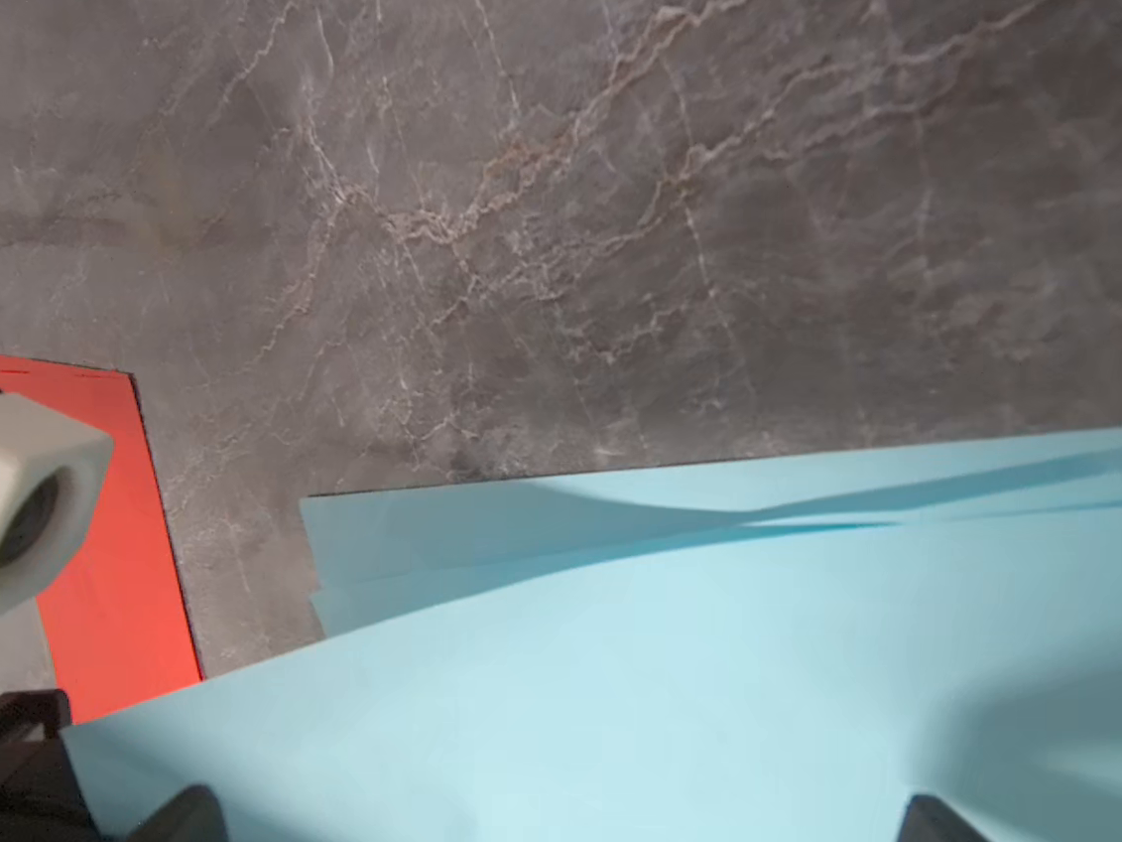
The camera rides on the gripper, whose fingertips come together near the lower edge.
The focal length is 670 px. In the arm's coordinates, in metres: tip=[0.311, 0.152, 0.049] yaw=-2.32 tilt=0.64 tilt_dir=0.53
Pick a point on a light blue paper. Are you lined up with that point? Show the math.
Light blue paper: pixel (614, 793)
Spot straight below the gripper: (675, 694)
Offset right in the picture ≈ -0.009 m
Offset up in the picture ≈ -0.022 m
Picture right, in the arm's axes = (cos(yaw), sin(yaw)) = (cos(-2.32), sin(-2.32)) = (-0.681, -0.732)
Picture up, in the arm's axes = (-sin(yaw), cos(yaw)) = (0.732, -0.681)
Move = offset right × picture right + offset up × picture up = -0.009 × (-0.681, -0.732) + (-0.022) × (0.732, -0.681) = (-0.010, 0.022) m
New position = tip + move = (0.311, 0.152) + (-0.010, 0.022) = (0.301, 0.174) m
Distance to move = √((-0.010)² + 0.022²) = 0.024 m
Lined up (within 0.02 m)? 0.024 ≥ 0.02, so no
